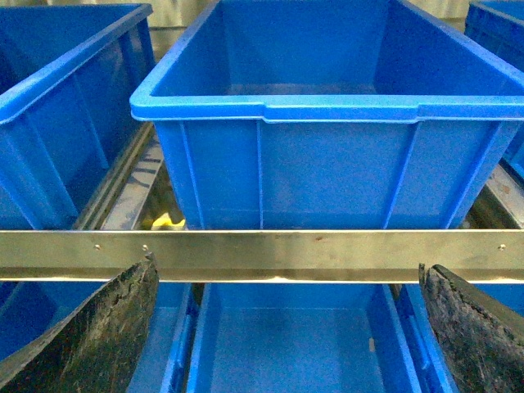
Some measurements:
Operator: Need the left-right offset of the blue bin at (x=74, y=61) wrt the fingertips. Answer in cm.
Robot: 23.0 cm to the left
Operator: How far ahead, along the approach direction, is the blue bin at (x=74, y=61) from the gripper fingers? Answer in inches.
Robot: approximately 13.2 in
